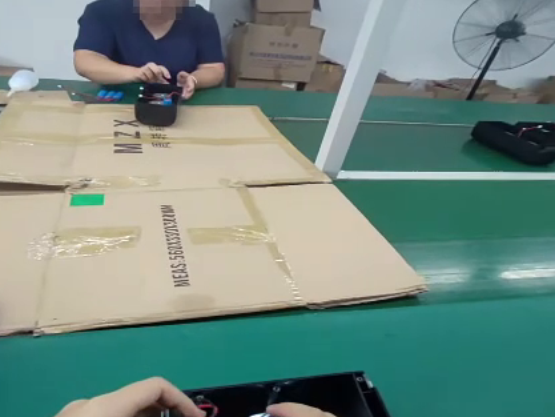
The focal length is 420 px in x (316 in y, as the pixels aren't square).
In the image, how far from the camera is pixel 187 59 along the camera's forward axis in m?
1.399

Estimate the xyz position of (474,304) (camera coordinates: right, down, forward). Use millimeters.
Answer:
(262, 171, 598)

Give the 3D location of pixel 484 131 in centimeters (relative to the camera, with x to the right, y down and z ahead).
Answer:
(58.9, -29.9, 125.6)

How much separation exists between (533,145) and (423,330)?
0.897 m

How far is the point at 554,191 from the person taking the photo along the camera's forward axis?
1030mm

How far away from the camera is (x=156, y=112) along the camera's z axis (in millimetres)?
936

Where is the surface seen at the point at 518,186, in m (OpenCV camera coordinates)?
(0.542, -0.071, 1.001)

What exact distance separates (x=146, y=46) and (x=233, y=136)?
694mm

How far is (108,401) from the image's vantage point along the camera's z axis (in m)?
0.224

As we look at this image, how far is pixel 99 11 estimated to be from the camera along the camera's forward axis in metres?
1.226

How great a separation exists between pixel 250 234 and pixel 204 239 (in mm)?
70

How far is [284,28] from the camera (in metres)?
2.883

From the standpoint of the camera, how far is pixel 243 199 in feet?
2.323

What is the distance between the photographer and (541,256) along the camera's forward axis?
2.460 ft

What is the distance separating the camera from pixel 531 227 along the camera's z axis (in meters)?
0.845
